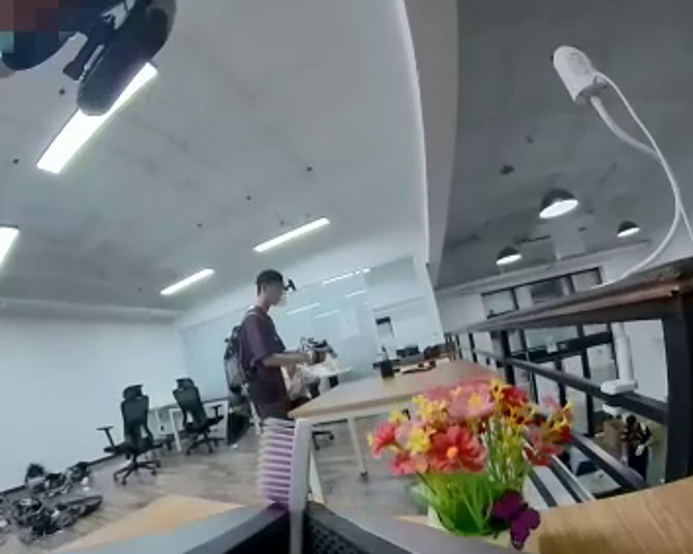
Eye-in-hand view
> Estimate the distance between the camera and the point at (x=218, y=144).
3.19m
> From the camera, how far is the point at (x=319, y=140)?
3.70m
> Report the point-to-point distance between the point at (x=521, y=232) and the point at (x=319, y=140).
4.10m
